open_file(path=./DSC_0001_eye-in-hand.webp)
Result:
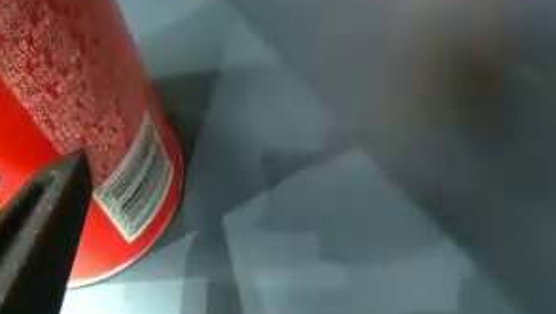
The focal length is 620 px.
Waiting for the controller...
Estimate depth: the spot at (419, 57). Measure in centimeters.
22.3
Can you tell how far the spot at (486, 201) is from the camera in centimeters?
19.5
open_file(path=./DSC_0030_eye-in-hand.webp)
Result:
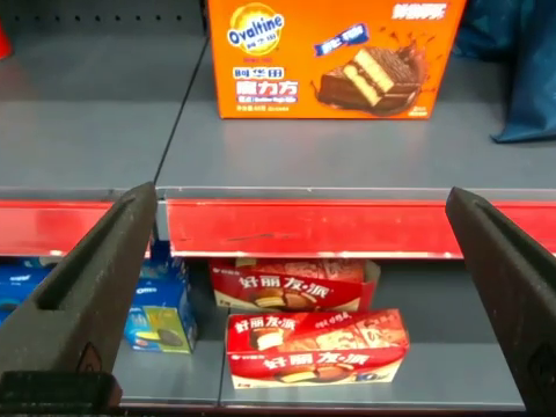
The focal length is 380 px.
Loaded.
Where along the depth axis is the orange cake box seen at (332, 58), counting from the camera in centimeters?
28.0
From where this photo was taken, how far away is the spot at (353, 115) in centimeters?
31.1
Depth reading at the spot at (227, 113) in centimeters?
31.2
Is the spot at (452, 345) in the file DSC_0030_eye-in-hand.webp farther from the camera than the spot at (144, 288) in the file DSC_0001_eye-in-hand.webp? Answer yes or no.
Yes
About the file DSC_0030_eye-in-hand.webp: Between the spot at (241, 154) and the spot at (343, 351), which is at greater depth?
spot at (343, 351)
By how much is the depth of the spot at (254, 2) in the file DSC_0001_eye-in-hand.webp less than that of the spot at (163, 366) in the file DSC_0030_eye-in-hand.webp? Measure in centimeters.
33.2
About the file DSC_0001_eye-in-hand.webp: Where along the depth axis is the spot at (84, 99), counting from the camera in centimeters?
12.6
